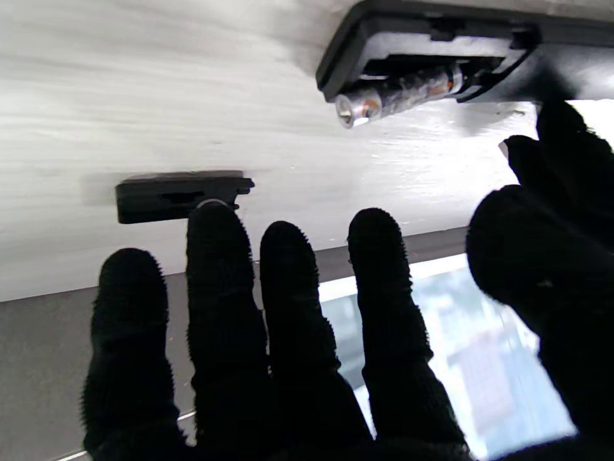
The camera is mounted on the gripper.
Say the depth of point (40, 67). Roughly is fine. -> about 0.09 m
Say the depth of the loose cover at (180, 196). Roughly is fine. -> about 0.17 m
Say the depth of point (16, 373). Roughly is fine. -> about 0.32 m
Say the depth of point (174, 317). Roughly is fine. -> about 0.39 m
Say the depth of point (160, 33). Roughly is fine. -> about 0.08 m
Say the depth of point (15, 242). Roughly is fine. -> about 0.19 m
